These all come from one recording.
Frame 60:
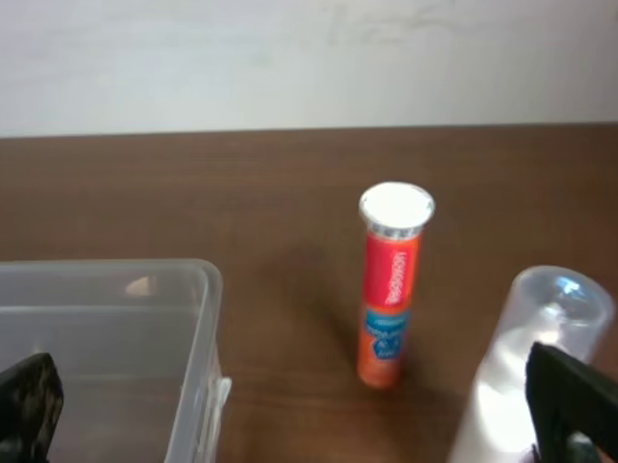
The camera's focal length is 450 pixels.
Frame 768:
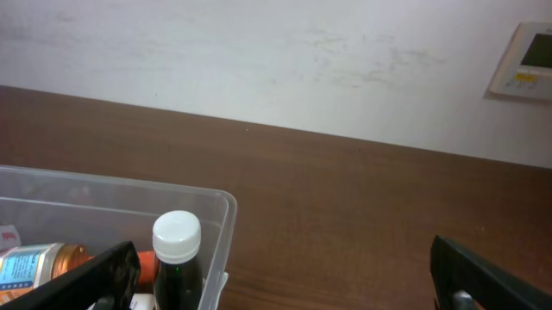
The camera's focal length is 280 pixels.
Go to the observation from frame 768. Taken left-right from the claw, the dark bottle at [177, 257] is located 6.0cm left.
